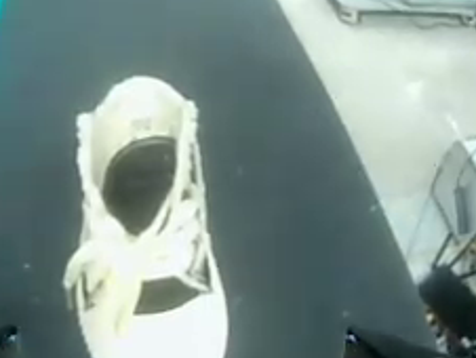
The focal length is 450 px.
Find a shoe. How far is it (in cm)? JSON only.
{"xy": [140, 281], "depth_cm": 25.1}
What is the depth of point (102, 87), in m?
0.466
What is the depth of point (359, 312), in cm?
29.2
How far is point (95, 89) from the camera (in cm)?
46.5
